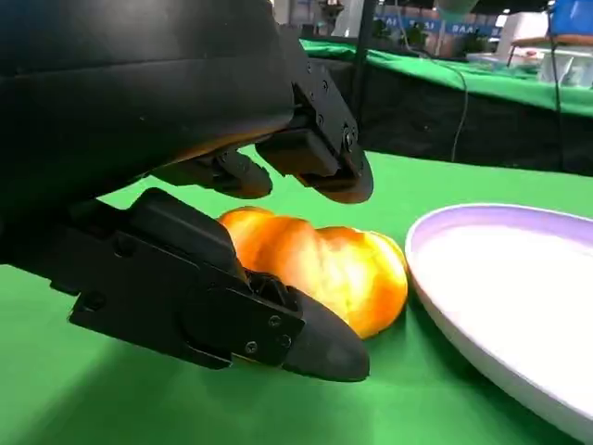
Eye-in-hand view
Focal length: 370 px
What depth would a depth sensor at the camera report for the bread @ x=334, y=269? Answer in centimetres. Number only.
13.9
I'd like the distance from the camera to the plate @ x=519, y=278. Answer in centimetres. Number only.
21.6
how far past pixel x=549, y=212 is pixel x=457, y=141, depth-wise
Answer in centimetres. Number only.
54.3
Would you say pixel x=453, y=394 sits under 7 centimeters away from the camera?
No.
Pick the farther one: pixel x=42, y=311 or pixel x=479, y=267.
pixel x=479, y=267
